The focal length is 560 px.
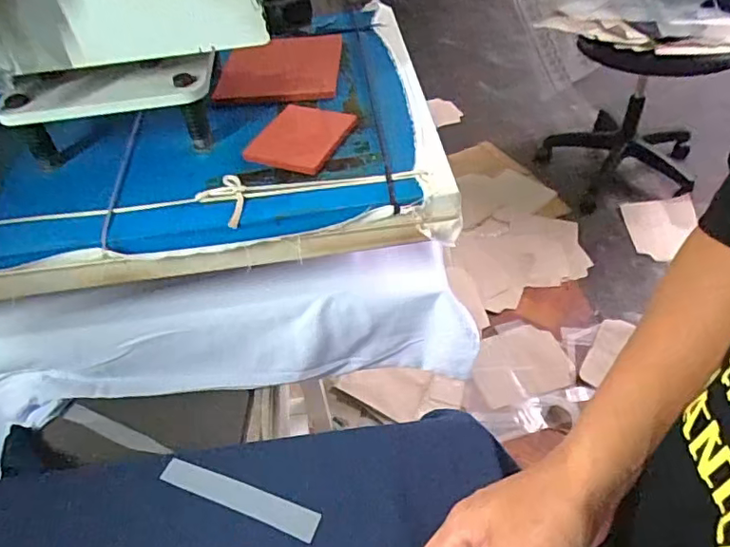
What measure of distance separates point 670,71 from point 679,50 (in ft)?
0.187

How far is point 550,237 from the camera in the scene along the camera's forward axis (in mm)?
1800

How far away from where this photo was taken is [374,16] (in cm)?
72.0

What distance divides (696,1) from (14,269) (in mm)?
1940

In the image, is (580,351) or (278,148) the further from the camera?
(580,351)

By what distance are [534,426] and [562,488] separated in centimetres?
111.1

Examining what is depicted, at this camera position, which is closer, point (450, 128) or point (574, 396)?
point (574, 396)

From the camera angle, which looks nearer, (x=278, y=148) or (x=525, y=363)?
(x=278, y=148)

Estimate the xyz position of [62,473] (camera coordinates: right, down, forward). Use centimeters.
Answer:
(-24.4, 16.1, 44.9)

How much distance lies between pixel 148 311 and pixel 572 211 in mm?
1620

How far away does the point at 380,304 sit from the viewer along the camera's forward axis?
577 millimetres

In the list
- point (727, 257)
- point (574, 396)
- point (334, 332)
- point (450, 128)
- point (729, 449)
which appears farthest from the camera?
point (450, 128)

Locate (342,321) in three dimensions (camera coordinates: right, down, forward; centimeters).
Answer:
(-2.3, 5.0, 58.3)

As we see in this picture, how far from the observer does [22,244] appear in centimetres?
47.0

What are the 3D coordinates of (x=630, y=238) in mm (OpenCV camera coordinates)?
(860, -112, 1805)

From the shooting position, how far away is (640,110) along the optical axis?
1910 mm

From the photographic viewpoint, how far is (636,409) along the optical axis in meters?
0.327

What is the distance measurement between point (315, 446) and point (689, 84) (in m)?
2.076

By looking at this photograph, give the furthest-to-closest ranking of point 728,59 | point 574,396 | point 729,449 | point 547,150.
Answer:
1. point 547,150
2. point 728,59
3. point 574,396
4. point 729,449

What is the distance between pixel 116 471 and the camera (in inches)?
17.59

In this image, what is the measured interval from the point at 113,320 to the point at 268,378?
0.167 metres

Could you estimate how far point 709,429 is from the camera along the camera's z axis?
0.263 metres

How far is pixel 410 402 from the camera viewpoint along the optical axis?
140.6 centimetres
